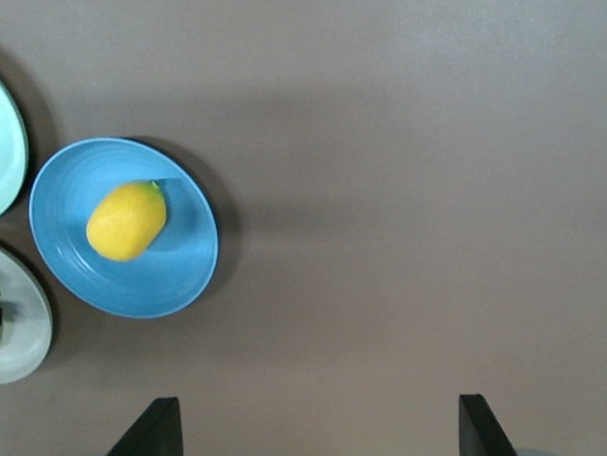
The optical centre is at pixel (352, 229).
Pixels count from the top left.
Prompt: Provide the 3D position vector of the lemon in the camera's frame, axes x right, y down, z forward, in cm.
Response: -21.2, -1.3, 44.4

